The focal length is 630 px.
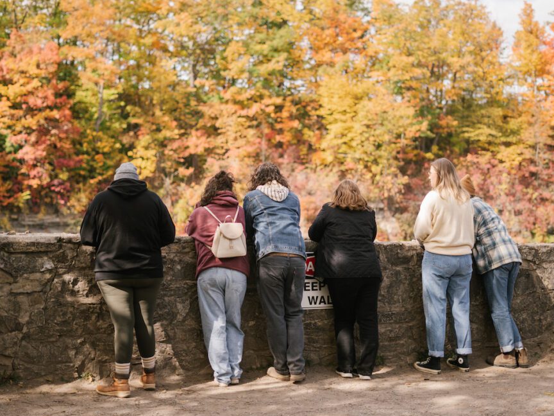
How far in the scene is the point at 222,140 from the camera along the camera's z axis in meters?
20.9

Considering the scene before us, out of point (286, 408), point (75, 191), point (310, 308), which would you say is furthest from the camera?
point (75, 191)

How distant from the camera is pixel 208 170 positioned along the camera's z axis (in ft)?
69.7

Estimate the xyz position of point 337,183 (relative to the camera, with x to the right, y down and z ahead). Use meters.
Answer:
(1.99, -0.81, 20.75)

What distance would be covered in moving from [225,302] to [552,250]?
335 cm

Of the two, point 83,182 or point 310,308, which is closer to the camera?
point 310,308

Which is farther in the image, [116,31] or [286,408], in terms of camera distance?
[116,31]

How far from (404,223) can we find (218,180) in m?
16.0

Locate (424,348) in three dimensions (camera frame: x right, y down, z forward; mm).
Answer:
(1353, 1284, 5796)

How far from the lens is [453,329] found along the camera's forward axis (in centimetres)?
588

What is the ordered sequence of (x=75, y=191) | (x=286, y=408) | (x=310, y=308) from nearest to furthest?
(x=286, y=408)
(x=310, y=308)
(x=75, y=191)

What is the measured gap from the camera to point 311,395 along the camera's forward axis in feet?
15.5

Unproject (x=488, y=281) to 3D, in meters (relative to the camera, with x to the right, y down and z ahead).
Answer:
(1.92, 0.67, 5.76)

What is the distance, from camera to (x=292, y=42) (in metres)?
22.0

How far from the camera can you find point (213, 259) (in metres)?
4.99

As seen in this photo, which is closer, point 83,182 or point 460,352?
point 460,352

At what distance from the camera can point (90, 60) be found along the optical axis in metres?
20.3

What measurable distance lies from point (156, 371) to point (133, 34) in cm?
1747

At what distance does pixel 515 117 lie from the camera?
2212 cm

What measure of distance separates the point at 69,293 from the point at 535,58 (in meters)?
20.2

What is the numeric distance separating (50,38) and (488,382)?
18.7m

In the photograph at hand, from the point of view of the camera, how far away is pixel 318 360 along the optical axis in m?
5.50

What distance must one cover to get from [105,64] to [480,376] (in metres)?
17.6
